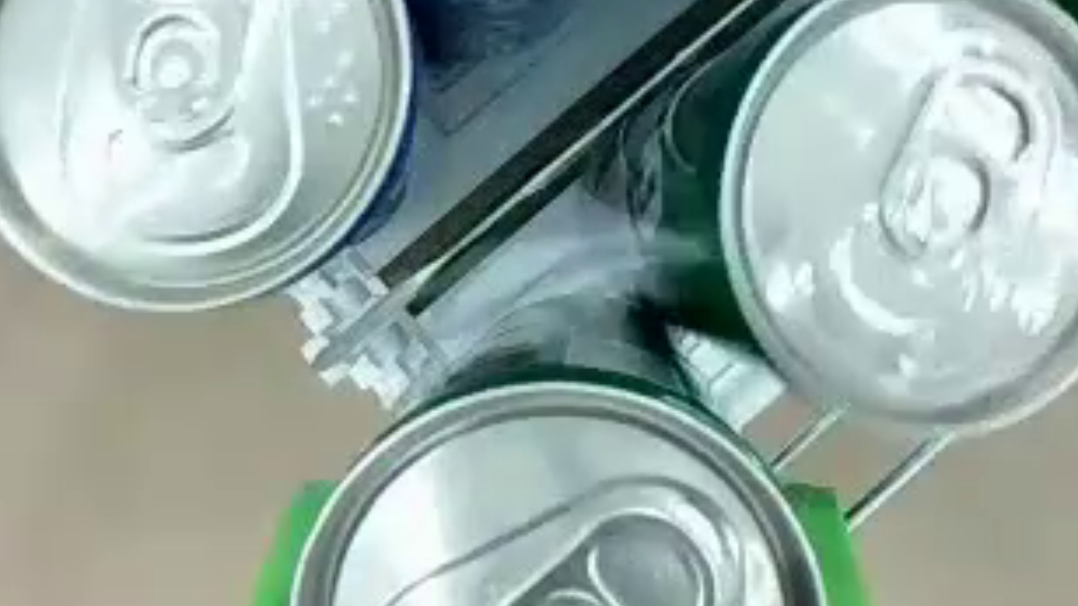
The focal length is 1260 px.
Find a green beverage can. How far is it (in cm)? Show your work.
Location: (897, 197)
Edges: (794, 17), (1012, 417)
Span in the image = √((1012 − 794)² + (417 − 17)²) = 456 px
Actual span ≈ 5.2 cm
Depth = focal length × actual span / span in the image = 1260 × 5.2 / 456 = 14.4 cm
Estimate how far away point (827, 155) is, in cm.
13.6
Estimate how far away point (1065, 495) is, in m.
0.281
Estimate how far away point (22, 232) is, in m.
0.131
